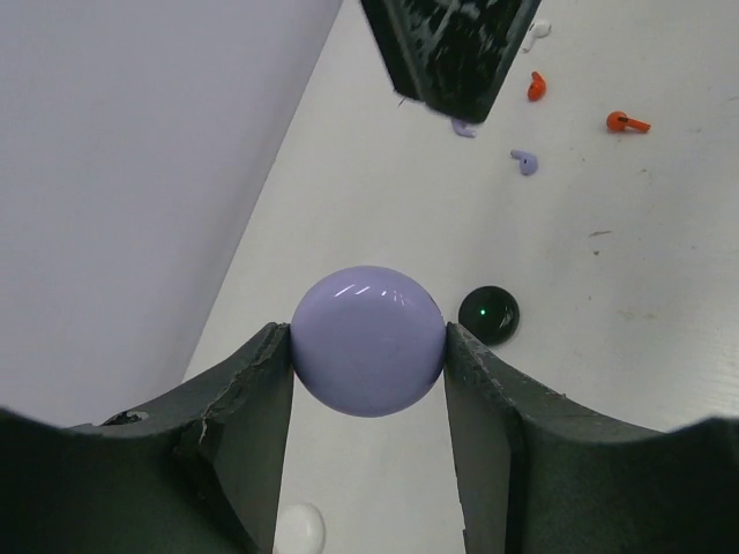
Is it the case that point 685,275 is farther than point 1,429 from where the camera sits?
Yes

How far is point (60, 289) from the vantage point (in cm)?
50.8

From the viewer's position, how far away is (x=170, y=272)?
59.8 centimetres

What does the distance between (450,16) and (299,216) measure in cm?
51.1

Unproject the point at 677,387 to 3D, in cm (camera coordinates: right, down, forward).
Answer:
(19.0, 6.6, 27.8)

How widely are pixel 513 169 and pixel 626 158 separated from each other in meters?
0.092

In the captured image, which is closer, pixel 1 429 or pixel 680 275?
pixel 1 429

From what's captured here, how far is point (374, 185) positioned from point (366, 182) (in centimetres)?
1.4

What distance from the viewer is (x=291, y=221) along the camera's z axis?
58.4 centimetres

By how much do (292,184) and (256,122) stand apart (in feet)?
0.421

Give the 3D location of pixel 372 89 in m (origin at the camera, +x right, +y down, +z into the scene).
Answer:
(0.003, -0.248, 0.583)

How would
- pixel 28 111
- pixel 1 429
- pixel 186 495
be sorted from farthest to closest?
pixel 28 111 > pixel 186 495 > pixel 1 429

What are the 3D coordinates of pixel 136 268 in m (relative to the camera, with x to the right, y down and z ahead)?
(-0.293, -0.017, 0.566)

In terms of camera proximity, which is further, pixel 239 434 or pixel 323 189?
pixel 323 189

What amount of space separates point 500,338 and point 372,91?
0.385m

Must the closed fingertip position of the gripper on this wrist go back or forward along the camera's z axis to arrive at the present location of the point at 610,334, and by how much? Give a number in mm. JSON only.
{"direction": "forward", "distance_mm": 162}

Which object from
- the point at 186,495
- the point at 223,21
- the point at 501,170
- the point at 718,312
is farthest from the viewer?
the point at 223,21

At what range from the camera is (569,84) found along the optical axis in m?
0.404

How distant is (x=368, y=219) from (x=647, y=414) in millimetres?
317

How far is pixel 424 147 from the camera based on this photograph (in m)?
0.487

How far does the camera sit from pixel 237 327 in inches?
22.52

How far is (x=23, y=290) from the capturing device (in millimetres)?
483

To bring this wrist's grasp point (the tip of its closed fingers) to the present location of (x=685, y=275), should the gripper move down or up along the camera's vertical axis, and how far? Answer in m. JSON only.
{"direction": "up", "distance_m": 0.022}

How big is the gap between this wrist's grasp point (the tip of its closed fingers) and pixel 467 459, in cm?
5.1

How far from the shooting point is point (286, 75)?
68.9 cm

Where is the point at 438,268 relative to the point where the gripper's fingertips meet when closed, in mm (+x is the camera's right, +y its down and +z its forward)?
(63, -30, 270)

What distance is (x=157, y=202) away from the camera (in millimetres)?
575
